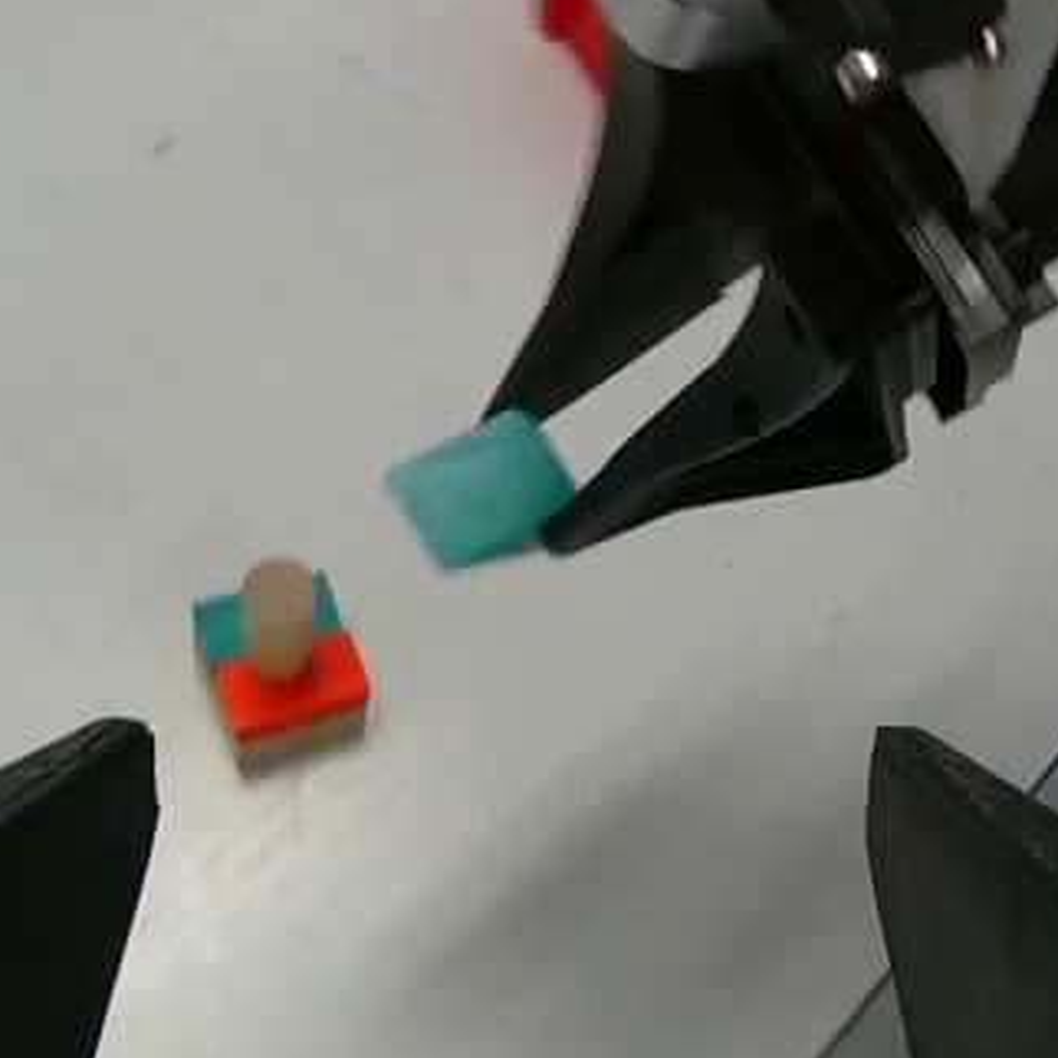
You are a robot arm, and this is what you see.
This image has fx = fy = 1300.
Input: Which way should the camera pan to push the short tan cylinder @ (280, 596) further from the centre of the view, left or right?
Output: right
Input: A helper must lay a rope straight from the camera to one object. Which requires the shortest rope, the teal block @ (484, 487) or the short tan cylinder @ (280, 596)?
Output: the teal block
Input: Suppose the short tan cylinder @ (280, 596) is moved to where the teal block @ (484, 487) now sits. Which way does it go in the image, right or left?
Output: right
